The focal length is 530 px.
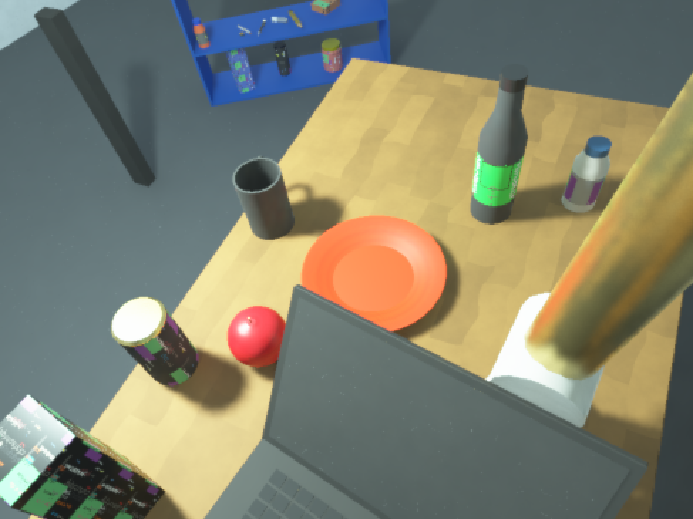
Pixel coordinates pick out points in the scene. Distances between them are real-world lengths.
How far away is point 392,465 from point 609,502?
19.5 centimetres

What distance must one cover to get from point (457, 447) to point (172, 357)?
1.160 ft

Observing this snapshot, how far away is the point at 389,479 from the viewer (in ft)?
1.74

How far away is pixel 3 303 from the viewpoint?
174.8 cm

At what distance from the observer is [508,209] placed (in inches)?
30.36

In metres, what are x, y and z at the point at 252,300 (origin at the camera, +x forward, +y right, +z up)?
(0.749, -0.134, -0.059)

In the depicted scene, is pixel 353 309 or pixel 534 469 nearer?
pixel 534 469

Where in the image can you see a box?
[63, 474]

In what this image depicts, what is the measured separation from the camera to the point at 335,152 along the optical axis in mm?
915

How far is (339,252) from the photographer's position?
77.5 cm

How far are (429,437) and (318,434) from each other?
13.3 centimetres

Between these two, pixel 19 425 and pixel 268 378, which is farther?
pixel 268 378

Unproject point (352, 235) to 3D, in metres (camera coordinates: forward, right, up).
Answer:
(0.786, 0.008, 0.035)

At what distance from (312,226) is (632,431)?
500 mm

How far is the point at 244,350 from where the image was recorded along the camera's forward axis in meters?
0.64

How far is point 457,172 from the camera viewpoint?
856 millimetres

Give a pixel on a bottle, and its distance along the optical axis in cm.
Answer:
(501,151), 67.6 cm

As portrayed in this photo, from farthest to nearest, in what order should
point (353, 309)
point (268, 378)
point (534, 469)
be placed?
point (353, 309) → point (268, 378) → point (534, 469)

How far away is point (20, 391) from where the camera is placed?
60.55 inches

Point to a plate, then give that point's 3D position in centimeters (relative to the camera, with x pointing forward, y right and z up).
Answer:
(377, 269), at (75.4, 4.4, -1.4)
